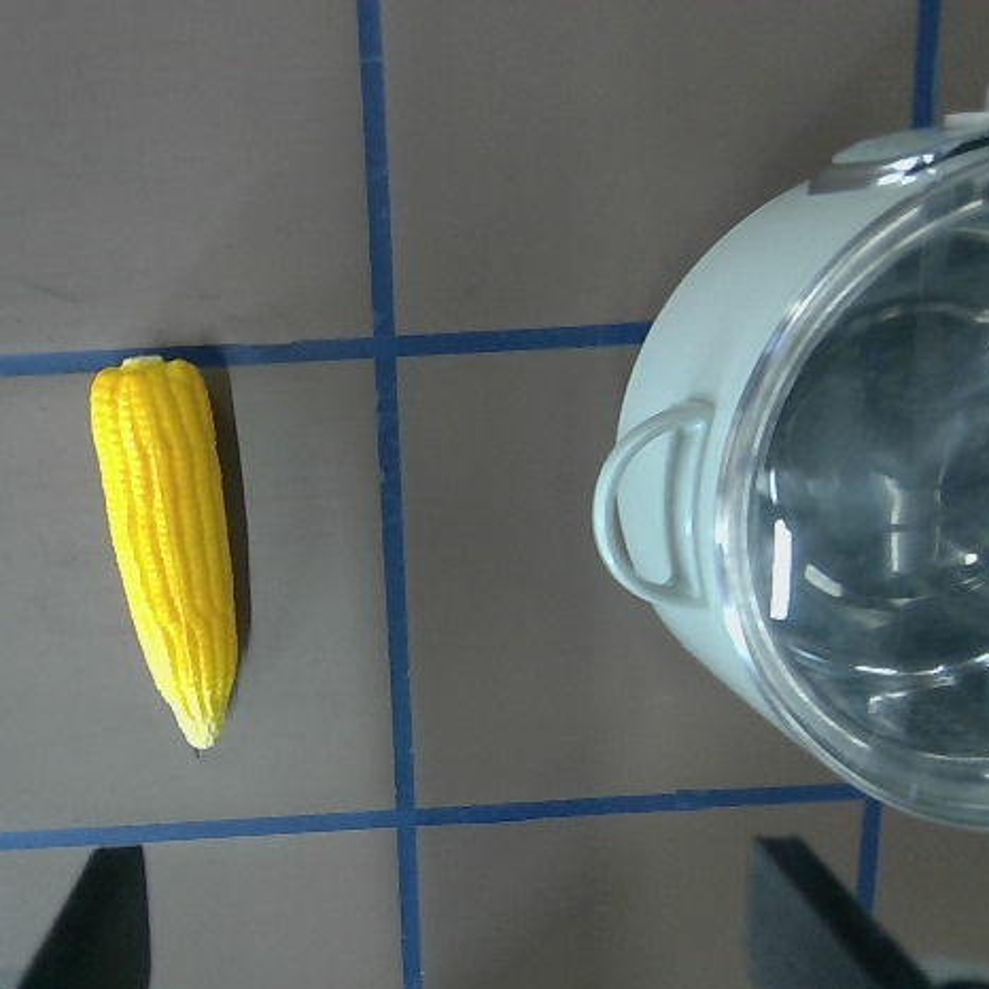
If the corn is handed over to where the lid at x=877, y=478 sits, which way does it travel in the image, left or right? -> Right
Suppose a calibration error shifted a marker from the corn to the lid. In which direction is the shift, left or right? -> Right
